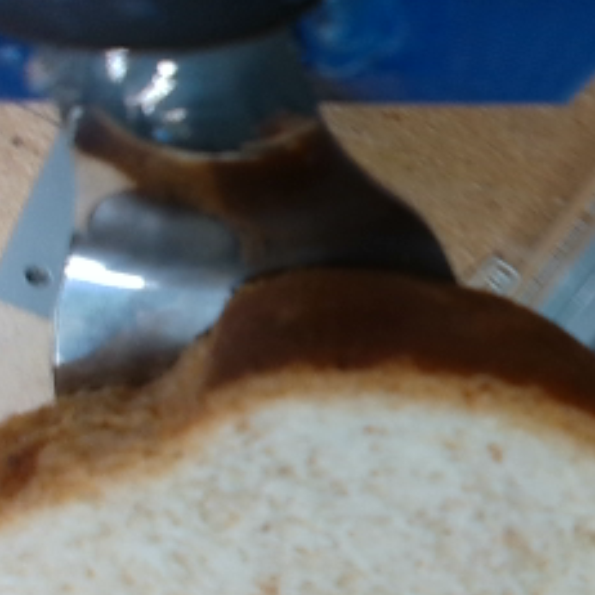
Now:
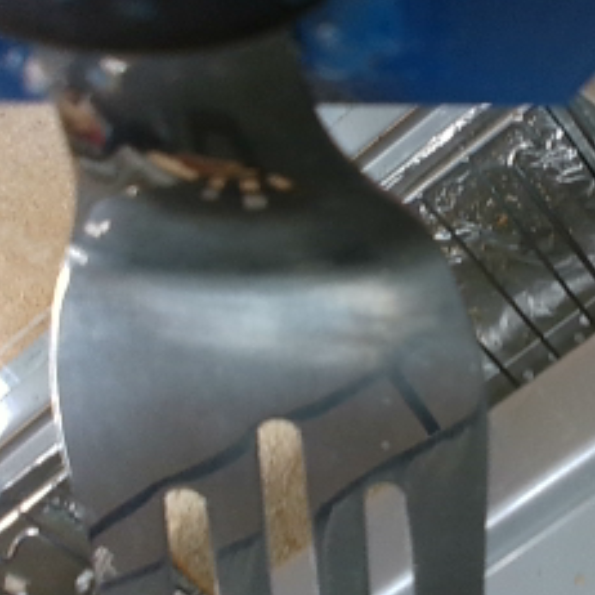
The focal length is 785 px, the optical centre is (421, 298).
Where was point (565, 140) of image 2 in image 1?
out of view
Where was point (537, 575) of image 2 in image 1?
out of view
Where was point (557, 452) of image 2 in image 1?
out of view
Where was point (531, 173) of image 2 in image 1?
out of view
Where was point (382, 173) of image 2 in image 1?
out of view
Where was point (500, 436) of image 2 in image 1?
out of view
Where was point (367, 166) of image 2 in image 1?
out of view
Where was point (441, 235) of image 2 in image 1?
out of view
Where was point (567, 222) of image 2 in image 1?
out of view
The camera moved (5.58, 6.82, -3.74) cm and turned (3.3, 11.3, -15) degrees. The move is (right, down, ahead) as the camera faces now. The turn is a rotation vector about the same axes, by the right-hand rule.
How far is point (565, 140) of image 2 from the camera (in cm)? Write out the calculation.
In image 1: out of view, so can't triangulate
Depth ≈ 31.1 cm
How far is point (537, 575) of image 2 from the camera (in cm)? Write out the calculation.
In image 1: out of view, so can't triangulate
Depth ≈ 17.3 cm
